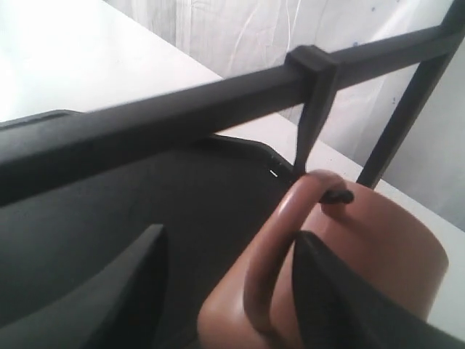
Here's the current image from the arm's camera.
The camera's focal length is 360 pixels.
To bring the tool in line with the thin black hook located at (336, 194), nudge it right.
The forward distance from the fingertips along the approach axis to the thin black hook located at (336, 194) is 1 cm.
